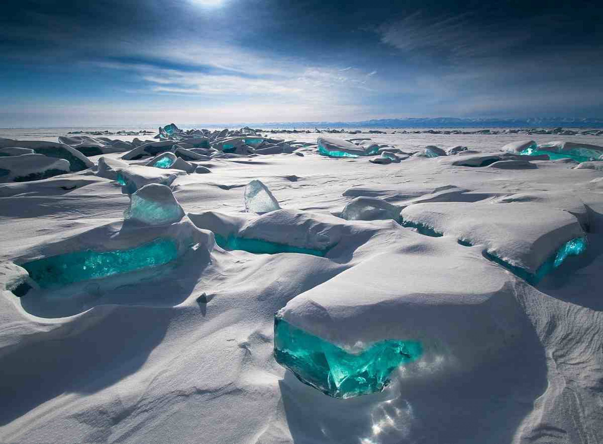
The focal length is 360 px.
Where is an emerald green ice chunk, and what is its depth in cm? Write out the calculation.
Location: (99, 263)
Edges: (29, 274), (176, 250)
Size in pixels = sqrt((176 - 29)**2 + (274 - 250)**2) = 149 px
Physical size ~ 107.7 cm
Depth = focal length * physical size / size in pixels = 360 * 107.7 / 149 = 260.2 cm
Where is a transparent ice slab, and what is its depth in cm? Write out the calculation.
Location: (259, 198)
Edges: (245, 186), (273, 210)
Size in pixels = sqrt((273 - 245)**2 + (210 - 186)**2) = 37 px
Physical size ~ 40.5 cm
Depth = focal length * physical size / size in pixels = 360 * 40.5 / 37 = 394.1 cm
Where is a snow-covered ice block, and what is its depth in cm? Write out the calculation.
Location: (399, 316)
Edges: (276, 343), (513, 289)
Size in pixels = sqrt((513 - 276)**2 + (343 - 289)**2) = 243 px
Physical size ~ 118.8 cm
Depth = focal length * physical size / size in pixels = 360 * 118.8 / 243 = 176.0 cm
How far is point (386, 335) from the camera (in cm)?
167.8
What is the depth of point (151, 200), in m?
3.083
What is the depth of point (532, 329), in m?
1.882
